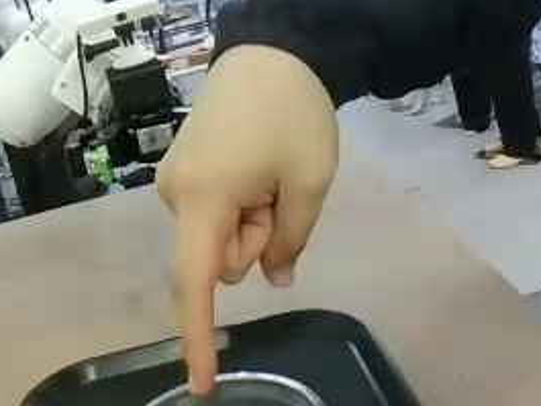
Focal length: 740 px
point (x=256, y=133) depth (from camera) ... 33.0 cm
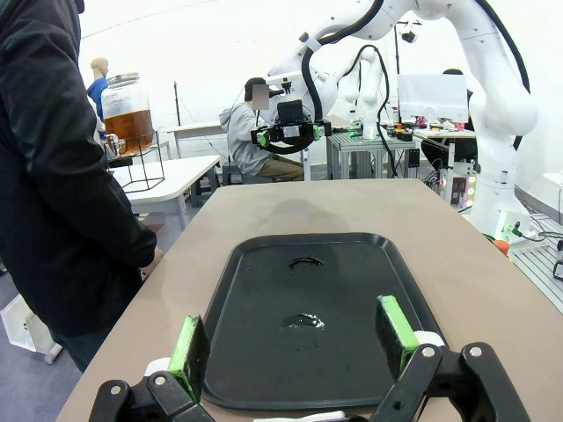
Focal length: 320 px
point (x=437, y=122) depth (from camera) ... 236.5 cm
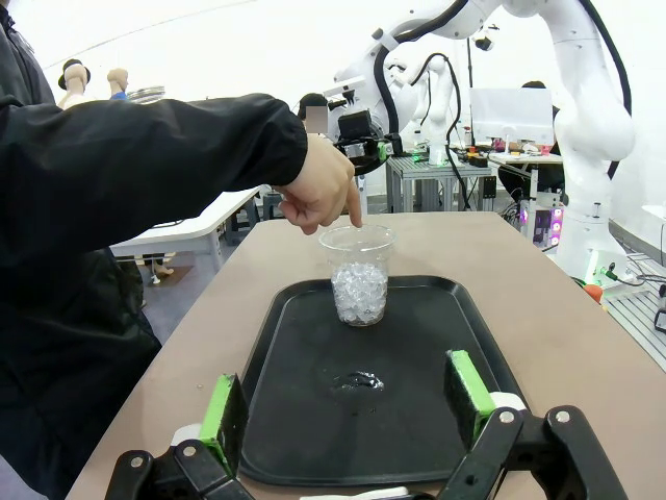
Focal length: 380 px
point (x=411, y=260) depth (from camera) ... 63.3 cm
